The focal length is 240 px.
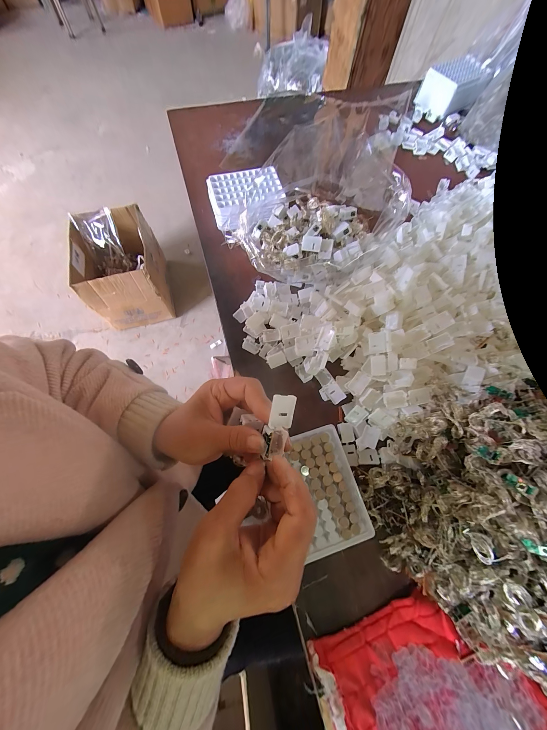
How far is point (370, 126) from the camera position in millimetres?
596

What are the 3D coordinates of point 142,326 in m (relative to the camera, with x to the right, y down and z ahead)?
(-0.618, -0.180, 1.150)

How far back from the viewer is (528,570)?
22.1 cm

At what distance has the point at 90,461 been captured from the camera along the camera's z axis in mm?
205

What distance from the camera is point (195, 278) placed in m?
1.320

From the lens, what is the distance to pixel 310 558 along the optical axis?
26.9 centimetres

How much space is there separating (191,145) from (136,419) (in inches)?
23.20

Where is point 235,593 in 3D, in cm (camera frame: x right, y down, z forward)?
(-2.3, 13.9, 14.9)

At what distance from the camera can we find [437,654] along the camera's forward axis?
0.826ft

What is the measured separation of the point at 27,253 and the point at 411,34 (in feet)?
6.162

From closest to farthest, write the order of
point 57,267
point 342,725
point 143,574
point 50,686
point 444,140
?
point 50,686 < point 143,574 < point 342,725 < point 444,140 < point 57,267

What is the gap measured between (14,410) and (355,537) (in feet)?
1.107

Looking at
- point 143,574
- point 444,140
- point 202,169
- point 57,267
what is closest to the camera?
point 143,574

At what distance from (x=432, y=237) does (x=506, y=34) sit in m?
0.665

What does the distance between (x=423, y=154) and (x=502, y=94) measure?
0.152 metres

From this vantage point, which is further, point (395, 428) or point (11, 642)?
point (395, 428)

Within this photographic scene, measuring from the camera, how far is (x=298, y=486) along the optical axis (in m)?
0.166

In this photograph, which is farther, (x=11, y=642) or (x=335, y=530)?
(x=335, y=530)

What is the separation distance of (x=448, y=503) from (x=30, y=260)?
1858 mm

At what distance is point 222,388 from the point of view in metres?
0.222

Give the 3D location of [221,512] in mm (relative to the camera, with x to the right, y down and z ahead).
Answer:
(-36, 101, 168)

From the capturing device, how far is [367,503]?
299mm

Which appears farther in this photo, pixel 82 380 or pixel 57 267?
pixel 57 267
